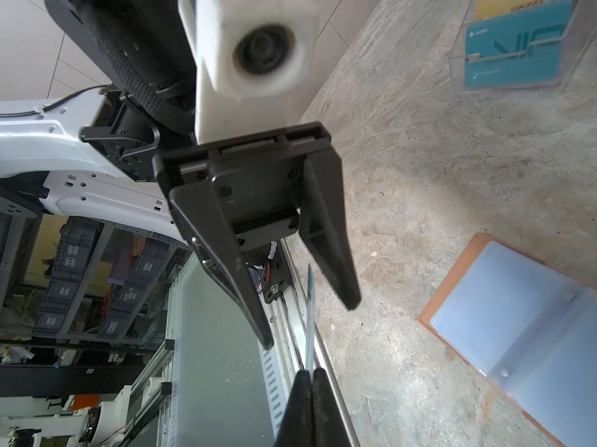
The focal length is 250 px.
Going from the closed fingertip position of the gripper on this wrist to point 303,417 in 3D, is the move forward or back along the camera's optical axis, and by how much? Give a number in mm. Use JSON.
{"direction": "back", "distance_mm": 26}

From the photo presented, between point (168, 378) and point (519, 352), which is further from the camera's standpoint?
point (168, 378)

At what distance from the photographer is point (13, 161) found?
0.242m

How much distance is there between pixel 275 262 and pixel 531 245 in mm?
364

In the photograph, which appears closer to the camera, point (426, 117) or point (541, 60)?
point (541, 60)

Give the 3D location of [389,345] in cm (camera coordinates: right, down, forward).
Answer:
(10.4, 13.1, 27.4)

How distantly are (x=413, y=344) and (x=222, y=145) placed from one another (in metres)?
0.257

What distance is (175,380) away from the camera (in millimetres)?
639

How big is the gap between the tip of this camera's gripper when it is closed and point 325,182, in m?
0.090

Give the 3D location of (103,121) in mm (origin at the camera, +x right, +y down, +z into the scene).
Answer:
(-155, -75, 211)

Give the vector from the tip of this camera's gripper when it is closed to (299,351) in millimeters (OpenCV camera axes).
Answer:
(1, 123, 274)

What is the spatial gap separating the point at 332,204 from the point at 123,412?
103.4 centimetres

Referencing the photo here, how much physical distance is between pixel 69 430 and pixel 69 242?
5.282 ft

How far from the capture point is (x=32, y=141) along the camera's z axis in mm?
219

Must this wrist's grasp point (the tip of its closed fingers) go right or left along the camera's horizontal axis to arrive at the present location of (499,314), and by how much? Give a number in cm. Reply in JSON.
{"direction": "right", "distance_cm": 17.0}

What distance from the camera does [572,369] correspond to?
6.57 inches

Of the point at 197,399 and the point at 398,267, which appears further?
the point at 197,399

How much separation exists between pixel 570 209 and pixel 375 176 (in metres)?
0.214

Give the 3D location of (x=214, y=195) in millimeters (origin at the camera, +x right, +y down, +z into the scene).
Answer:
(-40, -12, 122)

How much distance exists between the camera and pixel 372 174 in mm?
385

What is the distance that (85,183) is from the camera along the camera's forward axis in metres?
0.342

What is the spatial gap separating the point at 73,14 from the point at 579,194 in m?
0.364

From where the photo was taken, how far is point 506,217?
23.6 centimetres

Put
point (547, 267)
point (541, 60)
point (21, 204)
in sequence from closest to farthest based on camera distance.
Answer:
point (547, 267)
point (541, 60)
point (21, 204)

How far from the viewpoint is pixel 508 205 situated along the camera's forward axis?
0.782 ft

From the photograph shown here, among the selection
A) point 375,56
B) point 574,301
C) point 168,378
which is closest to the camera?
point 574,301

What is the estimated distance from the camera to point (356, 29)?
61.1 centimetres
